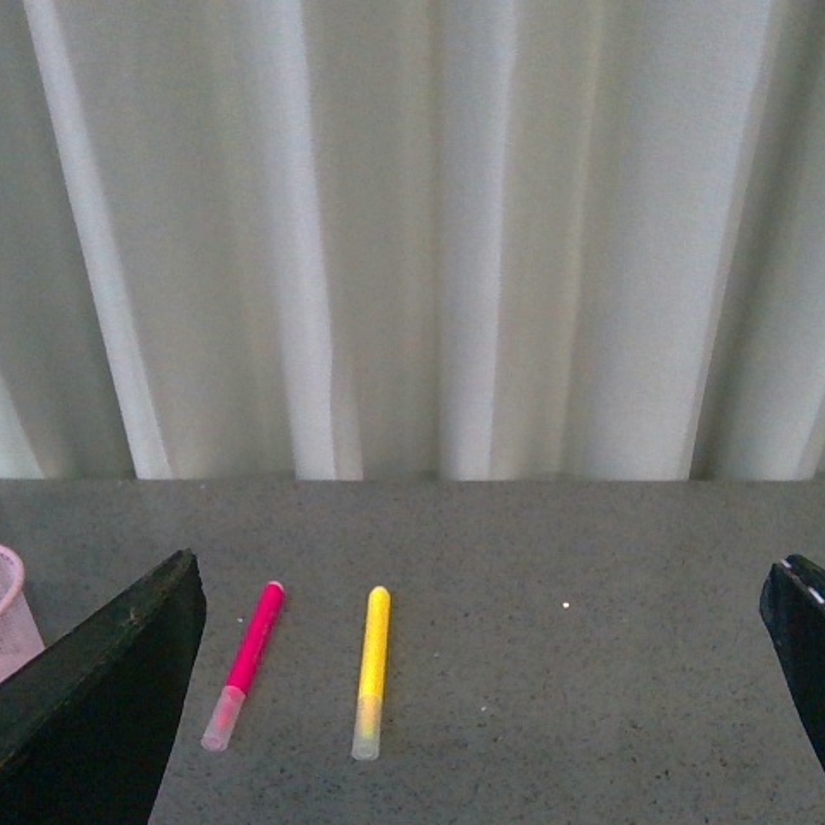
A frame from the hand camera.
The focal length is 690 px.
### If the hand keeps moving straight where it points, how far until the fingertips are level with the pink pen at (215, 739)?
It's 17.8 cm.

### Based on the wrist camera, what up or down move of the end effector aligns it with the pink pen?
I'd say 29.6 cm down.

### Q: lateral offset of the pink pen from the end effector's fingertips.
Approximately 12.7 cm to the left.

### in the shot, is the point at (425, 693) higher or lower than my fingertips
In the shot, the point at (425, 693) appears lower than the fingertips.

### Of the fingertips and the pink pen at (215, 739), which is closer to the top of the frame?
The fingertips are nearer the top of the frame than the pink pen at (215, 739).

